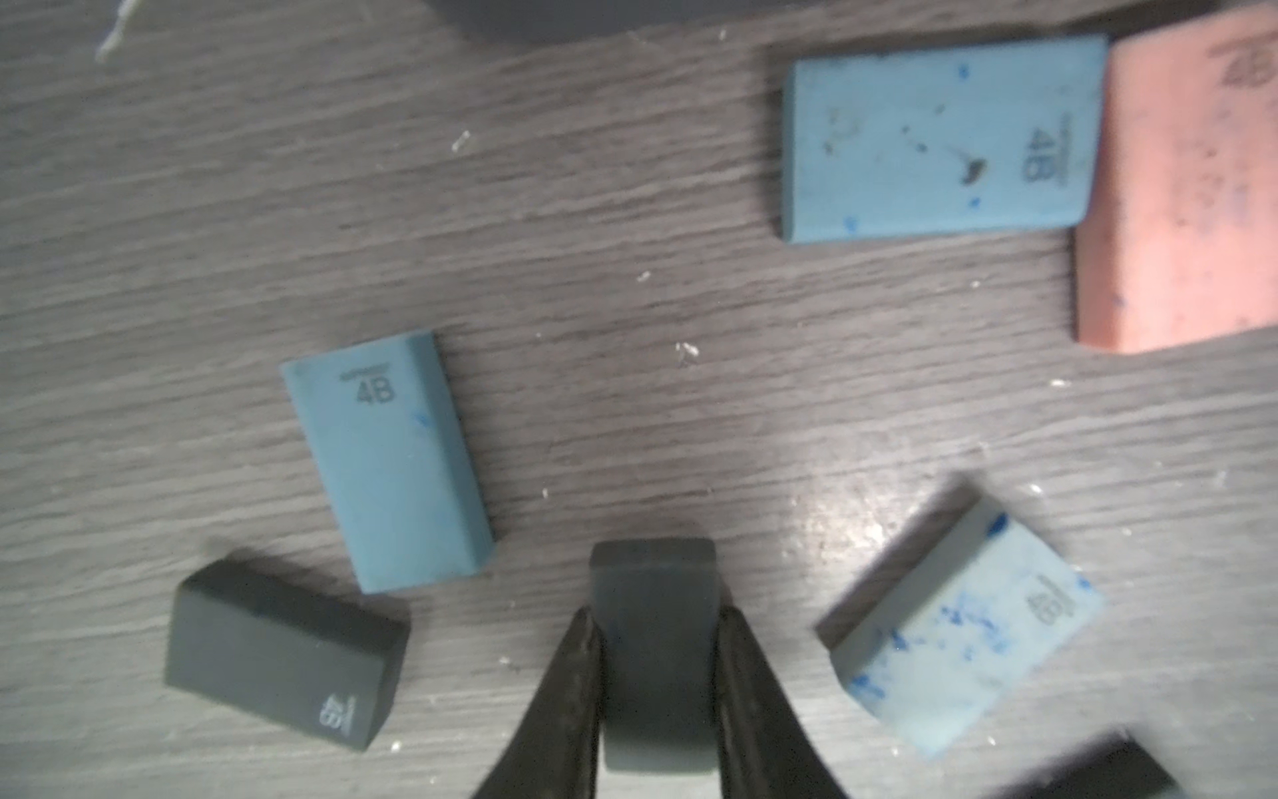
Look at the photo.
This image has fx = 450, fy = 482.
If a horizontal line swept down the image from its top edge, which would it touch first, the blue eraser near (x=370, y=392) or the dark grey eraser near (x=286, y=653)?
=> the blue eraser
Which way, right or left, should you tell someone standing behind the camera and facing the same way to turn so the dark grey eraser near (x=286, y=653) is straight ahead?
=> left
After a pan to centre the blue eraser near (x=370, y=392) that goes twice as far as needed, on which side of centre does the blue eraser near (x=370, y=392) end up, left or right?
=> right
